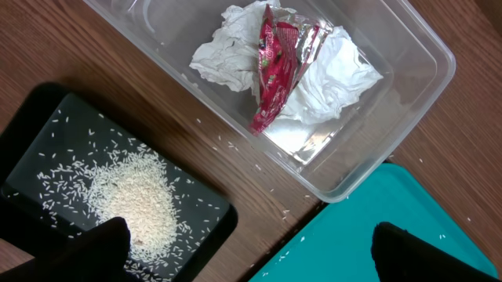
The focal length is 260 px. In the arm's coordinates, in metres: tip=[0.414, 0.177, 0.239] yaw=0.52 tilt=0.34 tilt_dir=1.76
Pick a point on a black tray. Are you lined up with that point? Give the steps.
Black tray: pixel (55, 117)
Where the gripper would land: (230, 142)
Offset right in the image ≈ -0.211 m
Offset up in the image ≈ 0.031 m
Image right, in the arm's axes = (cos(yaw), sin(yaw)) = (cos(0.52), sin(0.52)) = (0.868, 0.497)
Image up, in the arm's axes = (-sin(yaw), cos(yaw)) = (-0.497, 0.868)
Move = offset right × image right + offset up × image up = -0.211 × (0.868, 0.497) + 0.031 × (-0.497, 0.868) = (-0.199, -0.078) m
Goal = tip + move = (0.414, 0.177) + (-0.199, -0.078) = (0.215, 0.099) m
Distance to move = √((-0.199)² + (-0.078)²) = 0.214 m
Lined up (within 0.02 m)? 0.214 ≥ 0.02, so no
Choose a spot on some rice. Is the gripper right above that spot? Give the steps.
Rice: pixel (133, 200)
Where the gripper would land: (230, 142)
Offset right in the image ≈ -0.125 m
Offset up in the image ≈ -0.075 m
Image right, in the arm's axes = (cos(yaw), sin(yaw)) = (cos(0.52), sin(0.52)) = (0.868, 0.497)
Image up, in the arm's axes = (-sin(yaw), cos(yaw)) = (-0.497, 0.868)
Move = offset right × image right + offset up × image up = -0.125 × (0.868, 0.497) + (-0.075) × (-0.497, 0.868) = (-0.071, -0.127) m
Goal = tip + move = (0.414, 0.177) + (-0.071, -0.127) = (0.343, 0.050) m
Distance to move = √((-0.071)² + (-0.127)²) = 0.145 m
Lined up (within 0.02 m)? 0.145 ≥ 0.02, so no
